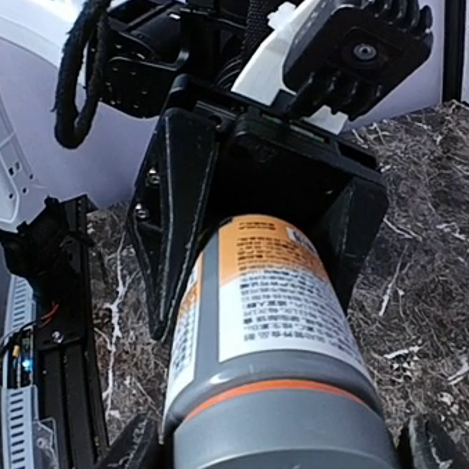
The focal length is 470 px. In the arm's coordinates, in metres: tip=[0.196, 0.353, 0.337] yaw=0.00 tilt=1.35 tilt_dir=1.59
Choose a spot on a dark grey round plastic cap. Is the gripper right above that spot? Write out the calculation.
Dark grey round plastic cap: at (303, 461)
Where the gripper would land: (284, 440)
Error right in the picture: about 0.005 m
Error up in the picture: about -0.012 m
Picture right, in the arm's axes = (cos(yaw), sin(yaw)) = (cos(0.00), sin(0.00)) = (1.000, 0.000)
Picture up, in the arm's axes = (-sin(yaw), cos(yaw)) = (0.000, 1.000)
Move = error right * picture right + error up * picture up = 0.005 * (1.000, 0.000) + (-0.012) * (0.000, 1.000) = (0.005, -0.012) m
Goal = tip + move = (0.196, 0.353) + (0.005, -0.012) = (0.201, 0.341) m
Length of the move = sqrt(0.005^2 + (-0.012)^2) = 0.013 m
Lined up (within 0.02 m)? 0.013 < 0.02, so yes
